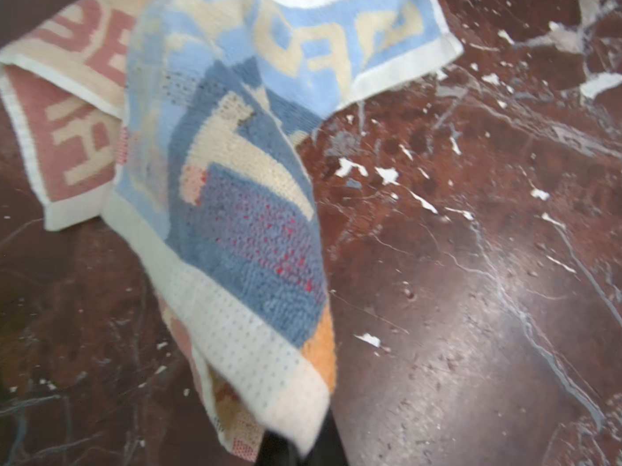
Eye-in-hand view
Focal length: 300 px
What's farther from the viewpoint: the point at [167, 82] or the point at [375, 221]? Format: JSON
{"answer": "point at [375, 221]"}

Estimate how far from the lens the point at [520, 129] is. (Unit: mm) Format: JSON
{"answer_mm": 169}

In this picture, how far from the camera is the point at [401, 30]? (Unit: mm) Format: JSON
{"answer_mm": 178}

Give me the depth of the point at [427, 151]. (Unit: mm) Format: JSON
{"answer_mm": 169}

So how far away from us is the point at [144, 309] in this picture? (Unit: mm) Format: JSON
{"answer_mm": 160}

What's the depth to the point at [560, 368]? (Unit: mm) Format: JSON
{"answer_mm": 152}

